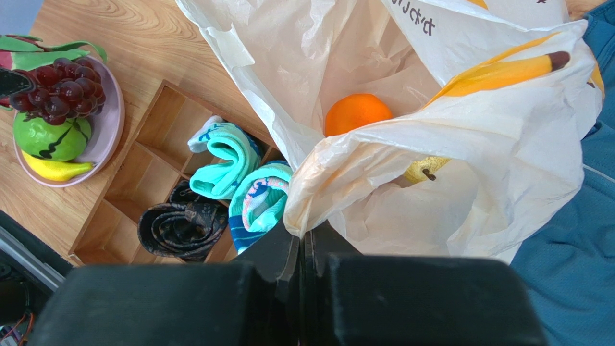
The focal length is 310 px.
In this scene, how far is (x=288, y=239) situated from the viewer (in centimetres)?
9.7

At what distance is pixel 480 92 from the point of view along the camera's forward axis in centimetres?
13.9

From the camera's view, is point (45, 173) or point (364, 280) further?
point (45, 173)

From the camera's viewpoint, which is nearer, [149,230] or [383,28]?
[383,28]

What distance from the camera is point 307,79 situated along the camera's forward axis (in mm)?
257

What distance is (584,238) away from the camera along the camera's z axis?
0.936 feet

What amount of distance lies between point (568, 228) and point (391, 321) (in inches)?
14.06

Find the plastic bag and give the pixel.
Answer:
[448, 137]

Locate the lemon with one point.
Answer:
(426, 169)

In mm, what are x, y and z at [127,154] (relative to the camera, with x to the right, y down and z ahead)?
(-225, -22, 392)

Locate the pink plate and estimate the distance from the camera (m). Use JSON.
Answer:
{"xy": [114, 119], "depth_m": 0.431}

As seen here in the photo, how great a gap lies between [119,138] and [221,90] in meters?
0.160

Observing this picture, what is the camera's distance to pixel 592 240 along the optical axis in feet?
0.928

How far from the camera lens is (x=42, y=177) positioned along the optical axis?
1.452 feet

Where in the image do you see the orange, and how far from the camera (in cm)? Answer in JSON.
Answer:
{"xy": [357, 114], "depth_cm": 32.0}

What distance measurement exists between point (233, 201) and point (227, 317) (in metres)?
0.292

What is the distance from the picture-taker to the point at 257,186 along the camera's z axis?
0.988 feet

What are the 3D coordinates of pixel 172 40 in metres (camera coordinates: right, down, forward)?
(-0.192, -0.193, 0.451)

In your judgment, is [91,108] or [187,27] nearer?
[91,108]

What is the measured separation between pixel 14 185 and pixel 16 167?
0.096 ft

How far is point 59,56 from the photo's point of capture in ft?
1.289
